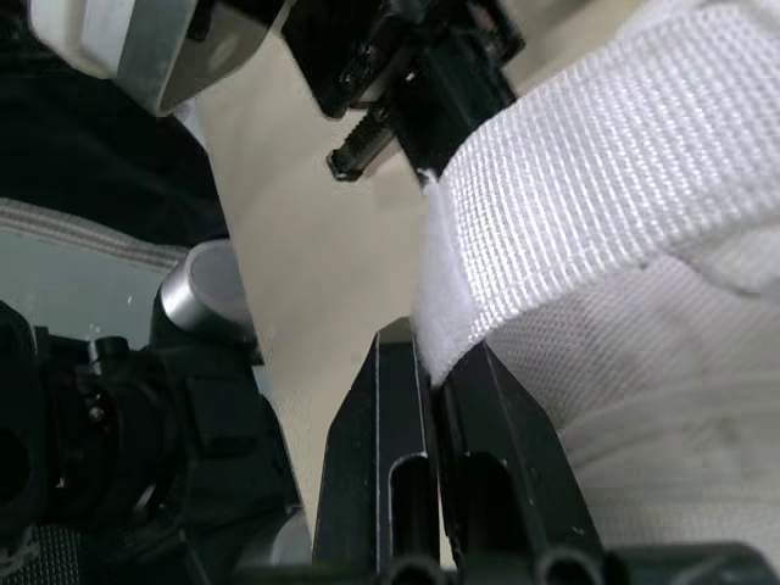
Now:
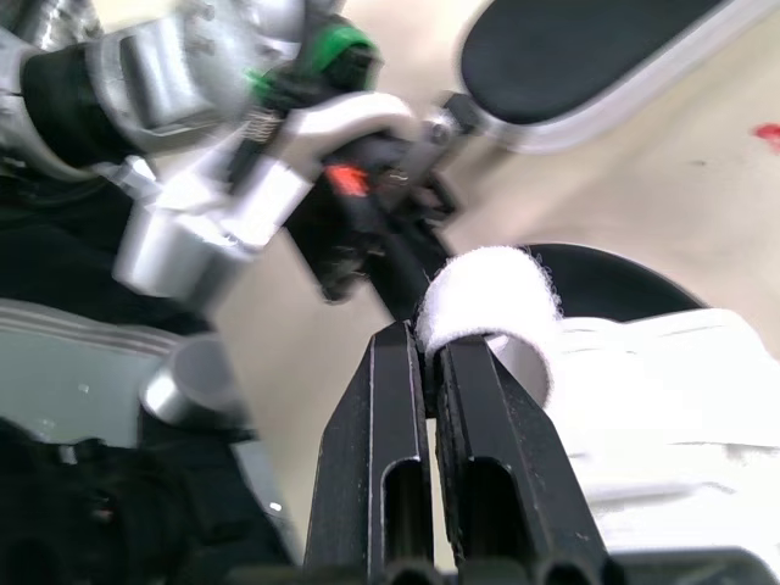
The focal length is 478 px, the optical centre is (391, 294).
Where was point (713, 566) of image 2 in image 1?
on the gripper
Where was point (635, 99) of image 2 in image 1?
out of view
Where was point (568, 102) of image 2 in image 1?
out of view
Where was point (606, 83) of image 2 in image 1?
out of view
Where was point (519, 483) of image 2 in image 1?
on the gripper
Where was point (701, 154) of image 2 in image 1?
out of view
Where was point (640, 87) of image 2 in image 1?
out of view
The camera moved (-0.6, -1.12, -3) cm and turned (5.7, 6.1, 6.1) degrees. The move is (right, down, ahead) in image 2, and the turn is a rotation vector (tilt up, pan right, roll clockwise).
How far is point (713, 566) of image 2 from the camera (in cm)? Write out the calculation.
Same point in image 1: it moves with the camera, so can't triangulate
Depth ≈ 5.0 cm
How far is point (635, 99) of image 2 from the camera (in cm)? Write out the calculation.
Same point in image 1: out of view, so can't triangulate
Depth ≈ 19.7 cm
